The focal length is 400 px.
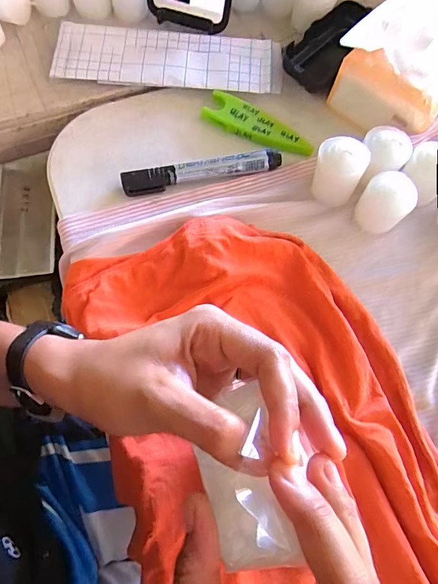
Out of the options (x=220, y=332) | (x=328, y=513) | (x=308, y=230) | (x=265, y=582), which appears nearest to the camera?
(x=328, y=513)

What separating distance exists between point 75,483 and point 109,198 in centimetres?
27.5

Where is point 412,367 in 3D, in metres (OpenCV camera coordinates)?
(0.145, 0.056, 0.298)

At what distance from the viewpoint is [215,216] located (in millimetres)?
318

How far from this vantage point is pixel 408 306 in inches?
12.57

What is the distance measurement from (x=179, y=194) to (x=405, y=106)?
205mm

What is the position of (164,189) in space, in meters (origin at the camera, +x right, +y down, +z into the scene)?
(-0.046, -0.086, 0.335)

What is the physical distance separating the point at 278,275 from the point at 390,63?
0.663 feet

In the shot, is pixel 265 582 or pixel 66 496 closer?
pixel 265 582

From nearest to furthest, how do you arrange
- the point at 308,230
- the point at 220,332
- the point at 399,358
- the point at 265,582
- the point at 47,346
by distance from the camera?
the point at 220,332, the point at 47,346, the point at 265,582, the point at 399,358, the point at 308,230

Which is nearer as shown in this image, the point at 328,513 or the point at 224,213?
the point at 328,513

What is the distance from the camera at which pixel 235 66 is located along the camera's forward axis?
0.37 meters

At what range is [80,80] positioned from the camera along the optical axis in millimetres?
363

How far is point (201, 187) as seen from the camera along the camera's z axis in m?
0.34

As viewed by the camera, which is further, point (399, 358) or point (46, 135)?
point (46, 135)

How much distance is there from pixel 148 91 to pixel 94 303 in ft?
0.71

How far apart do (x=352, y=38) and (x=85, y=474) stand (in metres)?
0.47

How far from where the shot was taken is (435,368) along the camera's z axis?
299 millimetres

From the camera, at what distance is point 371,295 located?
31.9cm

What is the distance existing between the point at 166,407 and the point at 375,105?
324mm

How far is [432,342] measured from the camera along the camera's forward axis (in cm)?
30.8

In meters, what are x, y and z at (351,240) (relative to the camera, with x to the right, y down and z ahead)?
(0.111, -0.043, 0.336)

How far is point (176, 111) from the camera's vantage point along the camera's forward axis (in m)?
0.37
